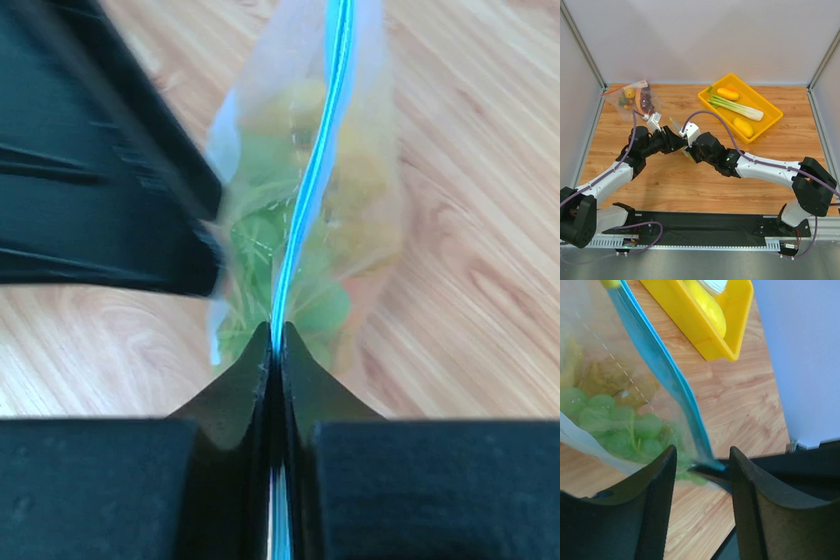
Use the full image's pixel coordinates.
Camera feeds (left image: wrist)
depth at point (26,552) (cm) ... 3.0
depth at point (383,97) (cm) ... 32.4
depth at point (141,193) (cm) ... 9.3
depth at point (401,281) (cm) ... 29.9
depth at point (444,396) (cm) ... 28.6
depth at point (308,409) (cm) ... 8.4
